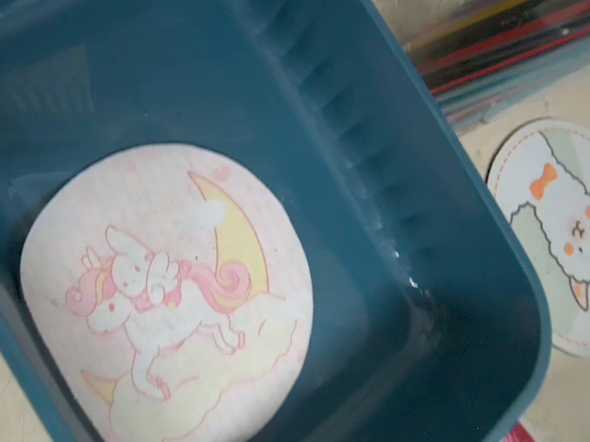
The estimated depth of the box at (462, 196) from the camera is 26.9 cm.
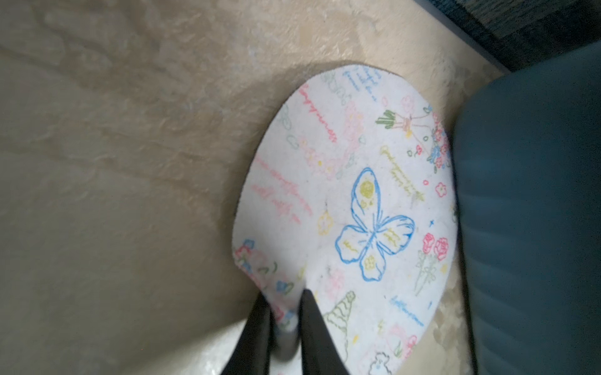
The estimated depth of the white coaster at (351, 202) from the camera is 10.7 cm.
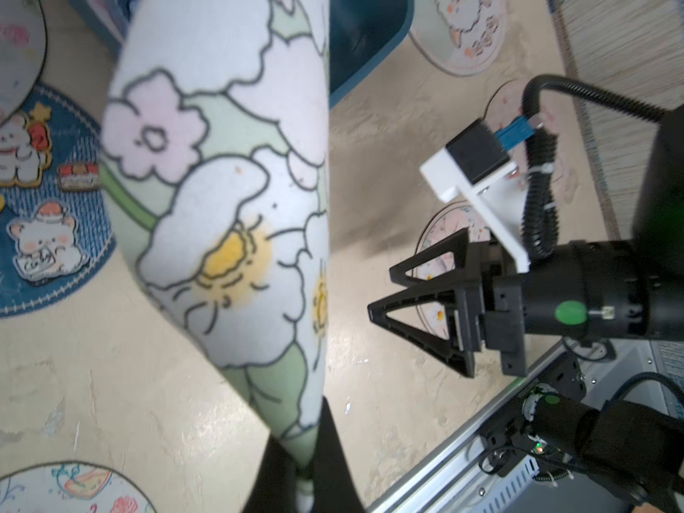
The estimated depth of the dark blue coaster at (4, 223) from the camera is 19.3 cm.
